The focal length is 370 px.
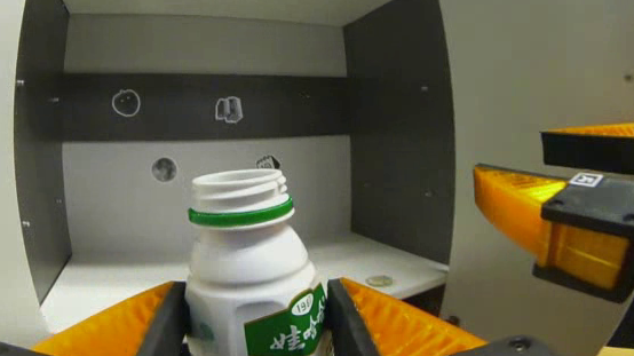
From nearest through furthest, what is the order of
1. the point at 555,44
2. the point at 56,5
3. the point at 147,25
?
the point at 555,44 < the point at 56,5 < the point at 147,25

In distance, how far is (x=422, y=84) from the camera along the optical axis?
48.4 cm

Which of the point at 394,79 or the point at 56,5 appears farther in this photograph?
the point at 394,79

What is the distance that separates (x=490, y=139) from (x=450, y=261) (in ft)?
0.615

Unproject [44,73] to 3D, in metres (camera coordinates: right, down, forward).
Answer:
(-0.332, -0.132, 0.340)

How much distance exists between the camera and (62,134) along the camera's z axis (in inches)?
17.95

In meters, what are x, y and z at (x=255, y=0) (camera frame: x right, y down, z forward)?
(-0.086, -0.301, 0.484)

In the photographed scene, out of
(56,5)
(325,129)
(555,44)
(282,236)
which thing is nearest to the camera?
(282,236)

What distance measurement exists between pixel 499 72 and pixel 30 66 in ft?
1.674

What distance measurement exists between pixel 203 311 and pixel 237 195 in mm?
51

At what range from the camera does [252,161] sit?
0.601 meters

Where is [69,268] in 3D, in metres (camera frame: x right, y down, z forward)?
(-0.353, 0.173, 0.442)

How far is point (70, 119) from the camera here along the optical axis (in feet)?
1.517

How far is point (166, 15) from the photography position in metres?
0.502

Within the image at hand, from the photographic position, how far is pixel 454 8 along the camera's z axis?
38.5 cm

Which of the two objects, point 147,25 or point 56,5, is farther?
point 147,25

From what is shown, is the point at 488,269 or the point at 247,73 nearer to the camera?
the point at 488,269

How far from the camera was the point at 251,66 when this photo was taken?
0.578 metres

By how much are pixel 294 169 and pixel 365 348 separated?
0.543 metres

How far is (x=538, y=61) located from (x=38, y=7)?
543mm

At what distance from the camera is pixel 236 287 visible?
4.51 inches

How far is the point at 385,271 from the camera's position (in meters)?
0.498

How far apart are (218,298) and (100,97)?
50.5 centimetres
